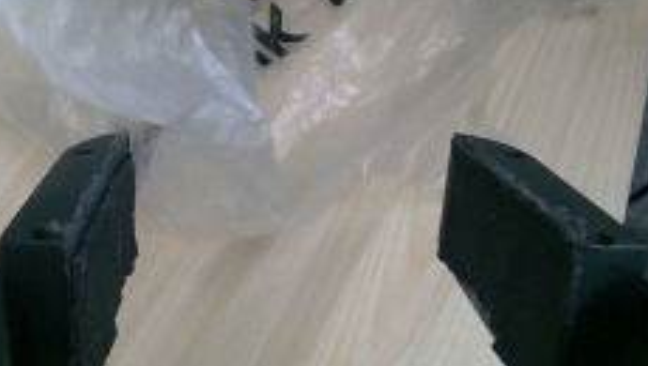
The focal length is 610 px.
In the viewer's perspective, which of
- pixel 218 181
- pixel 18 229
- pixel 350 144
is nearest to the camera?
pixel 18 229

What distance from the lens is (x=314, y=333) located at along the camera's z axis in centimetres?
22.2

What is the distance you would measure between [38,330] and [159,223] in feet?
0.537

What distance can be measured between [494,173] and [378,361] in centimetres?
14.4

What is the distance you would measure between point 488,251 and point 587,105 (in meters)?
0.231

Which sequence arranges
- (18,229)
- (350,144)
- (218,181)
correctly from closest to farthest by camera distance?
(18,229), (218,181), (350,144)

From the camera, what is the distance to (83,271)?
72 millimetres

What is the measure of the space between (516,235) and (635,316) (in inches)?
0.63

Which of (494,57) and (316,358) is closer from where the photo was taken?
(316,358)

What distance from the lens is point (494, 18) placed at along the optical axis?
0.317 metres

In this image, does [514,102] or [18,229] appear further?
[514,102]

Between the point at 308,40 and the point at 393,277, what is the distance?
0.118m

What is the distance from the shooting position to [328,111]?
26.9 cm

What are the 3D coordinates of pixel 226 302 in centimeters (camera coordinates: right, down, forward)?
(-3.6, 4.3, 22.2)

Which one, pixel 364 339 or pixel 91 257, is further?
pixel 364 339

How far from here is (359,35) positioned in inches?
11.61

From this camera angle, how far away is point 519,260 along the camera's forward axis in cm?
8.6

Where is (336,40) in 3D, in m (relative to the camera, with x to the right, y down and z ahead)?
(0.005, -0.068, 0.290)

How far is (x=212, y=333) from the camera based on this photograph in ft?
0.707

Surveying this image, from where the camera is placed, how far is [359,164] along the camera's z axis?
10.23 inches

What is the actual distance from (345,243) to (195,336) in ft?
0.219

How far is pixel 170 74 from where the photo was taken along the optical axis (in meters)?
0.187

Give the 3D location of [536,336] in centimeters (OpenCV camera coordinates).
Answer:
(2.6, 1.9, 8.2)
